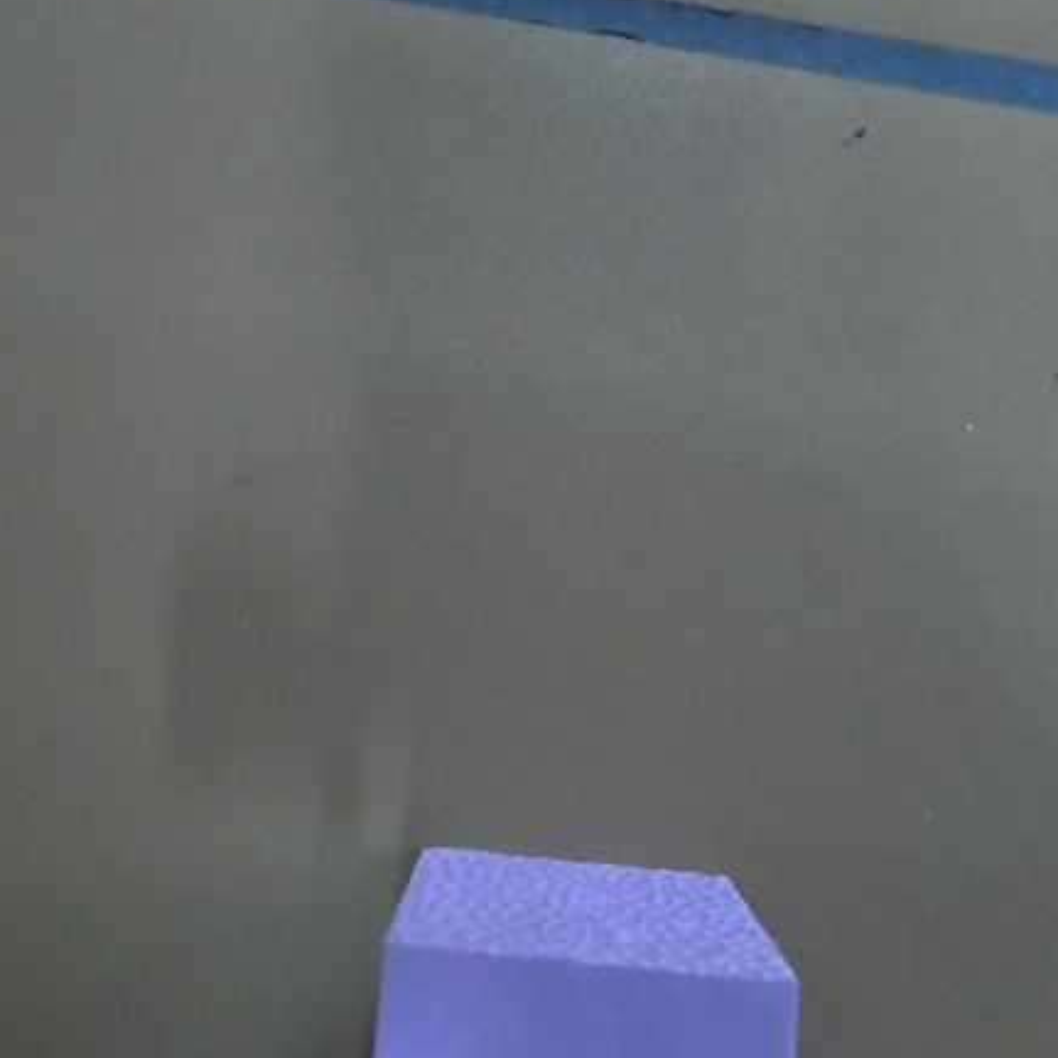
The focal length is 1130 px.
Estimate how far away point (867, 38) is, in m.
0.239
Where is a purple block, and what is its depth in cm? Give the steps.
Position in the image: (541, 978)
Endpoints: (384, 974), (791, 974)
Size in the image = 791 − 384 = 407 px
Actual size ≈ 5.9 cm
Distance = focal length × actual size / size in the image = 1130 × 5.9 / 407 = 16.4 cm
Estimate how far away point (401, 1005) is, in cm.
16.2
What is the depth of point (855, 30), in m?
0.239
